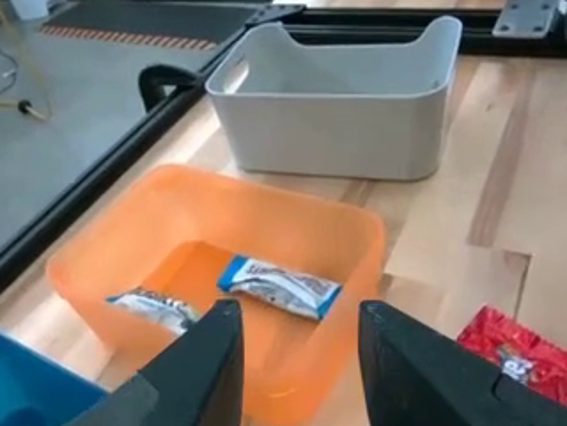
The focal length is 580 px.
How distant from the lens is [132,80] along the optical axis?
2716mm

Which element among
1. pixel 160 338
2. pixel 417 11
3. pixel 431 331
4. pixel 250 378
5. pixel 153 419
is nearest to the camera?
pixel 153 419

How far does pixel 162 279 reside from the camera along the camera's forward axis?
42.0cm

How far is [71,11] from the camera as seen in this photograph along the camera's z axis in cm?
366.1

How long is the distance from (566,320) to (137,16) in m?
3.42

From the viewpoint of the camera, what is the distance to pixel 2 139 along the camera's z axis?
248.1 centimetres

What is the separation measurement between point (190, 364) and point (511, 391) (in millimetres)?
41

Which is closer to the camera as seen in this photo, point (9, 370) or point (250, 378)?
point (250, 378)

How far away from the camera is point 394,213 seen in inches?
17.23

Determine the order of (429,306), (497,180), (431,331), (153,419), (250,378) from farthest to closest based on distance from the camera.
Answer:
1. (497,180)
2. (429,306)
3. (250,378)
4. (431,331)
5. (153,419)

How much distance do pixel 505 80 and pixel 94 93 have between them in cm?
243.8

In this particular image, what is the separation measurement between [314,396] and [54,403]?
0.485 ft

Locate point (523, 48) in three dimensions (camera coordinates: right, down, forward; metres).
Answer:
(0.236, -0.162, 0.583)

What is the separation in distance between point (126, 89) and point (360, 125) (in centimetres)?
239.6

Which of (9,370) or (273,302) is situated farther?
(273,302)

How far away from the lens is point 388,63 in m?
0.54

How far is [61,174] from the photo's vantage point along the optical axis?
217.8 cm

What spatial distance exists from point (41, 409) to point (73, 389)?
6.9 cm

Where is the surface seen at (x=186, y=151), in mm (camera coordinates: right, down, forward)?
(-94, -59, 553)

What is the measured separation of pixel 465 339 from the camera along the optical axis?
330 mm

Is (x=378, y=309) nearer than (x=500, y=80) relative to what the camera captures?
Yes

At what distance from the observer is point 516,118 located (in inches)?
20.04

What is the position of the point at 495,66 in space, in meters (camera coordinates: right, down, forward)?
(0.208, -0.145, 0.583)
